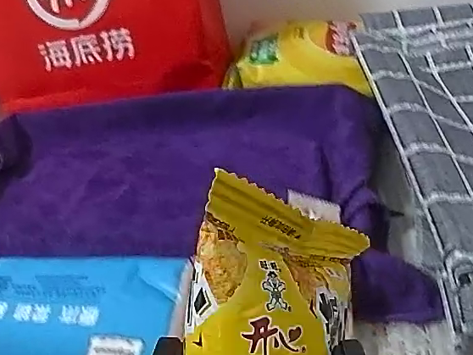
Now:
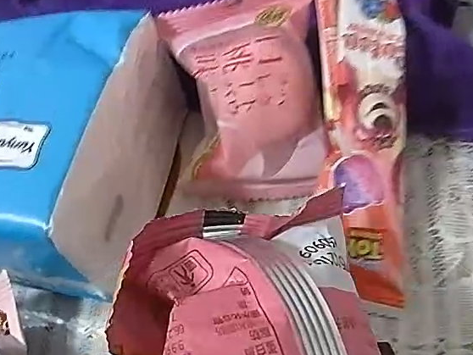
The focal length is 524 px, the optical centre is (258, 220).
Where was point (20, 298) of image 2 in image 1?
out of view
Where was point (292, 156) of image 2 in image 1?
hidden
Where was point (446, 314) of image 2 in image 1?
out of view
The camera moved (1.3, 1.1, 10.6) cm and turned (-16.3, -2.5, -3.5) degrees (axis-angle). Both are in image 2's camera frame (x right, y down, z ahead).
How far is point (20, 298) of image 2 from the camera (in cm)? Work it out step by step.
Match in image 1: out of view, so can't triangulate
Depth by eye: about 17.1 cm
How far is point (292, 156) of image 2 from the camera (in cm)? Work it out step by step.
Match in image 1: hidden, so can't triangulate
Depth by eye: about 17.0 cm
